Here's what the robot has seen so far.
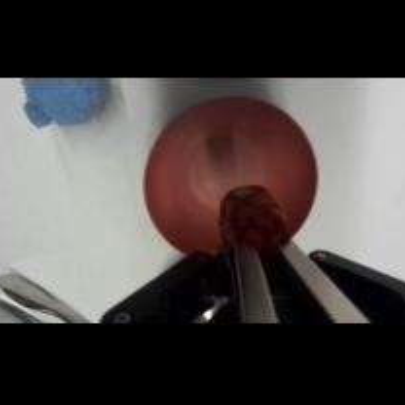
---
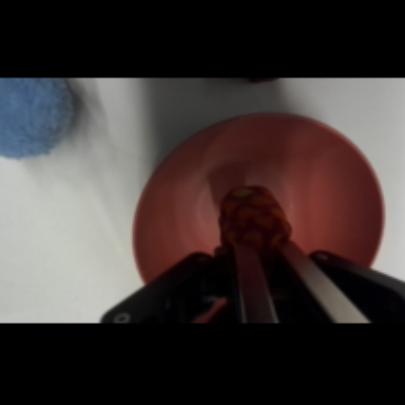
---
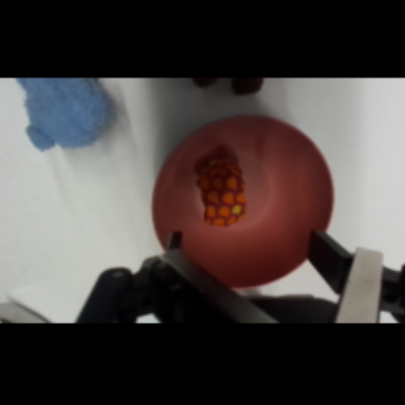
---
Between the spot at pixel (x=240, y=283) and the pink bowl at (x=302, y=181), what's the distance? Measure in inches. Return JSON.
{"estimate_in": 5}
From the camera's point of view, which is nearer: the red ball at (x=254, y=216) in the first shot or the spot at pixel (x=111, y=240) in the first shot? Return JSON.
{"estimate": "red ball at (x=254, y=216) in the first shot"}
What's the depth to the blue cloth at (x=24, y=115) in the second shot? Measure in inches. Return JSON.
{"estimate_in": 5}
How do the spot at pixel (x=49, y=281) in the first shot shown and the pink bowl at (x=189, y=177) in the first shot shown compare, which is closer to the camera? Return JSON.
{"estimate": "pink bowl at (x=189, y=177) in the first shot shown"}
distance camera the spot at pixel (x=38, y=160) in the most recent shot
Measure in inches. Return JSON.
{"estimate_in": 10}
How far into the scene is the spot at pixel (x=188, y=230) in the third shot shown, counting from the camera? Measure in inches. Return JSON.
{"estimate_in": 11}
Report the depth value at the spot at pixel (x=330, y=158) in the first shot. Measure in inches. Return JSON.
{"estimate_in": 11}
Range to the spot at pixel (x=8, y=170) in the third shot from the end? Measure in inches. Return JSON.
{"estimate_in": 11}
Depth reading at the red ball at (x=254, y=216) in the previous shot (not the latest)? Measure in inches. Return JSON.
{"estimate_in": 5}
